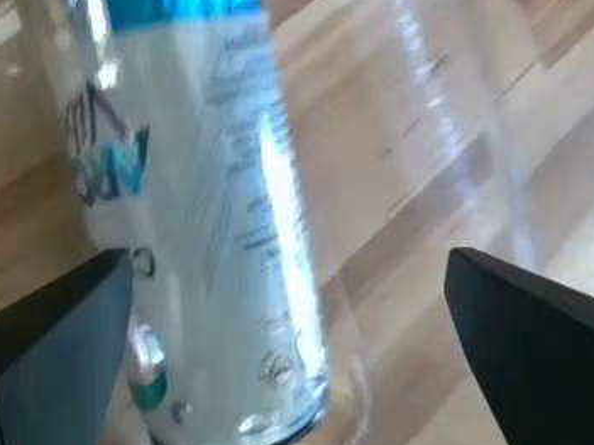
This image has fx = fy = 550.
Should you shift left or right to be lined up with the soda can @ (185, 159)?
Left.

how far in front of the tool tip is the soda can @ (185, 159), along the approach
About 14 mm.

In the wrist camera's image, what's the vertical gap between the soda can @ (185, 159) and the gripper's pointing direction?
Up by 18 mm.

